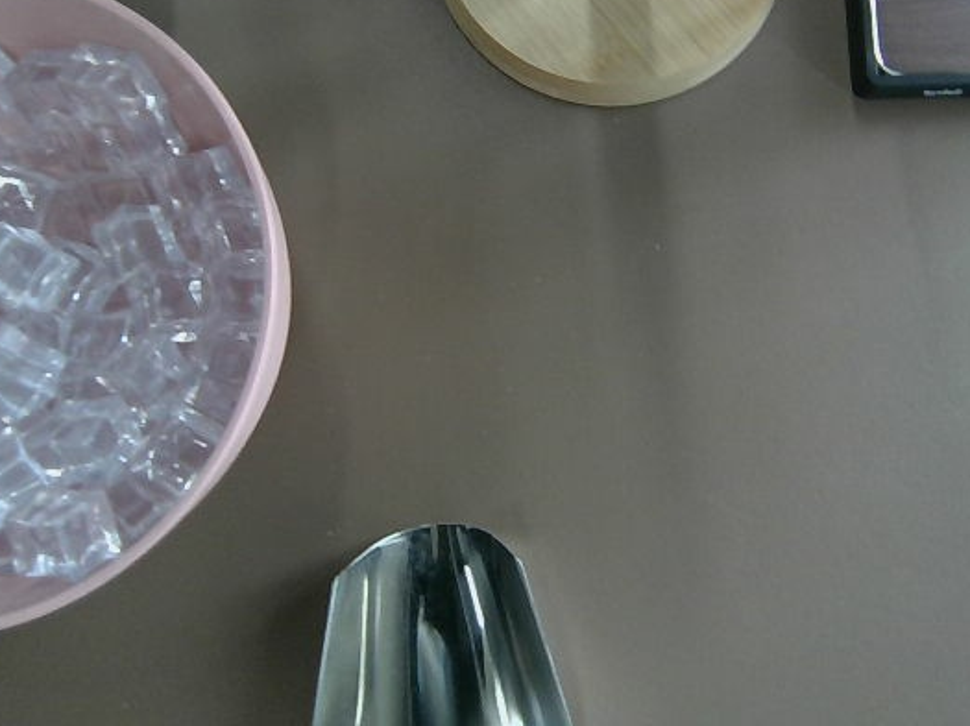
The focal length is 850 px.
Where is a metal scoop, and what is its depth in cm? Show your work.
Location: (435, 638)
Edges: (327, 625), (538, 625)
Size in the image = 538 − 327 = 211 px
Physical size ≈ 7.6 cm
Depth = focal length × physical size / size in the image = 850 × 7.6 / 211 = 30.6 cm
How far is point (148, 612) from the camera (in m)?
0.333
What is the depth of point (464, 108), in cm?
36.4
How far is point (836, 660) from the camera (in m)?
0.331
